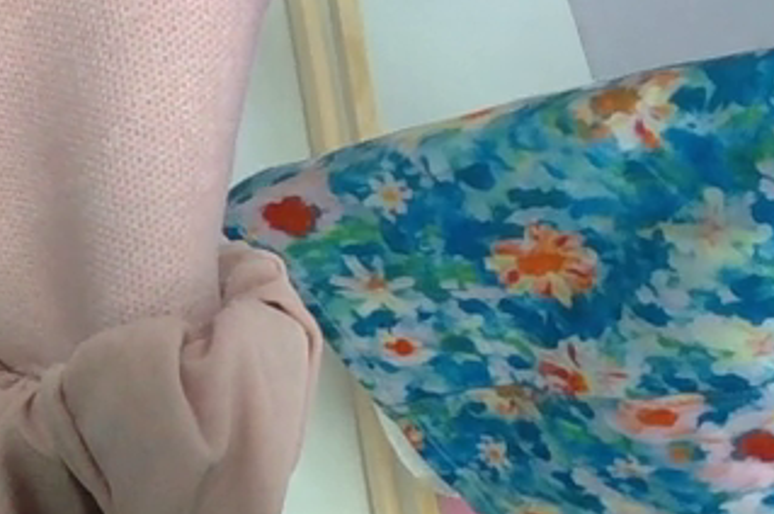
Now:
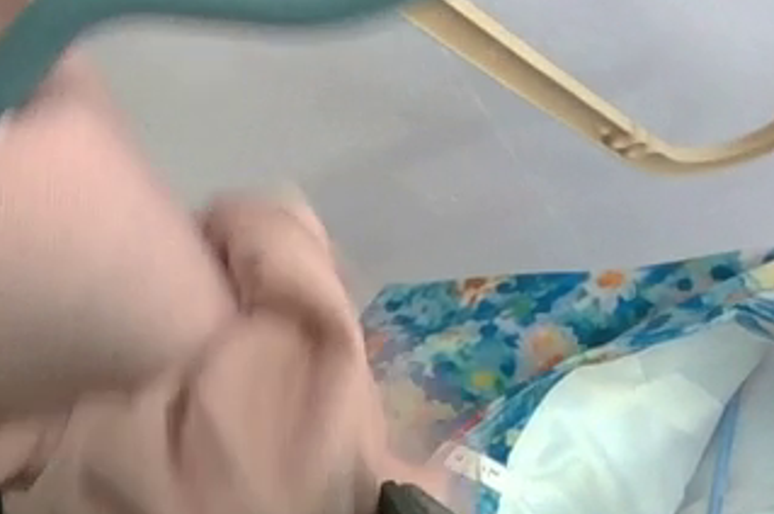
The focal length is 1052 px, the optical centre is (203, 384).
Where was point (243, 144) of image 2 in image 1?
out of view
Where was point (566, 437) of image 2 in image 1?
out of view
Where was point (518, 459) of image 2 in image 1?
out of view
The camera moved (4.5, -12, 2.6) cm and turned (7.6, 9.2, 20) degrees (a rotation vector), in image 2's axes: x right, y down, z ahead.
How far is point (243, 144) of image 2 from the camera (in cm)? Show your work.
In image 1: out of view, so can't triangulate
Depth ~ 68.9 cm
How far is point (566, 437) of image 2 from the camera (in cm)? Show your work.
In image 1: out of view, so can't triangulate
Depth ~ 41.6 cm
